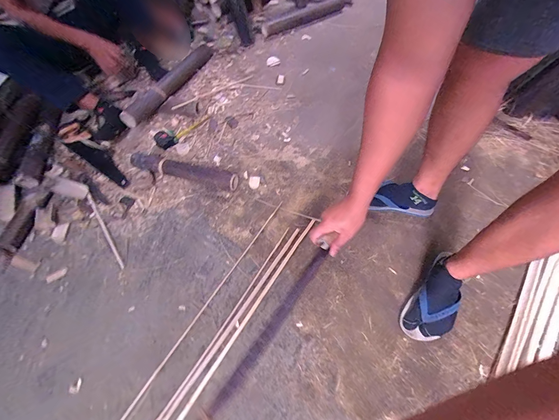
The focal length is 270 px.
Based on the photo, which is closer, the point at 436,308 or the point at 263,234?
the point at 436,308

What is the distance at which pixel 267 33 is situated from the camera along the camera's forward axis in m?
1.484

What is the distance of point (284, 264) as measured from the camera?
836 mm

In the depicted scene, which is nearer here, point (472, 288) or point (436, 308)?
point (436, 308)

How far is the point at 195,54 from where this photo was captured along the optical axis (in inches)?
55.51

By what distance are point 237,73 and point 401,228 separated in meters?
1.067

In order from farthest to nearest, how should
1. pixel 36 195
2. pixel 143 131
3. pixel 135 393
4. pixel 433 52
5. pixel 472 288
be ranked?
pixel 143 131 > pixel 36 195 > pixel 472 288 > pixel 135 393 > pixel 433 52

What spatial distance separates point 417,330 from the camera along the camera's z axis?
714mm

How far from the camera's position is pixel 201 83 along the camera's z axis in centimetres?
129.9

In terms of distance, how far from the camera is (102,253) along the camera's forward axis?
870 mm

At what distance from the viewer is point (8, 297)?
0.799 m

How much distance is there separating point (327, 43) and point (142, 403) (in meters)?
1.690

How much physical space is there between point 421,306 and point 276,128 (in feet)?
2.704

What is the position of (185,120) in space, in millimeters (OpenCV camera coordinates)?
(-408, -388, 1159)

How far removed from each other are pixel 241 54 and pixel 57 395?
1527 millimetres

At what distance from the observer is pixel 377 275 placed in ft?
2.659

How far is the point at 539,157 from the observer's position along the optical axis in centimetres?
99.9

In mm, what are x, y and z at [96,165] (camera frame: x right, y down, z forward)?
(-707, -172, 1031)

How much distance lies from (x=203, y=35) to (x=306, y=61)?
0.622m

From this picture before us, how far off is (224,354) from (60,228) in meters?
0.701

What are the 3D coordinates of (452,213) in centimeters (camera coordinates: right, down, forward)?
(57.3, 1.2, 88.9)

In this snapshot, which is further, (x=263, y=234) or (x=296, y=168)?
(x=296, y=168)

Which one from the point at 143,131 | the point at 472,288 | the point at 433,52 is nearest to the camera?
the point at 433,52
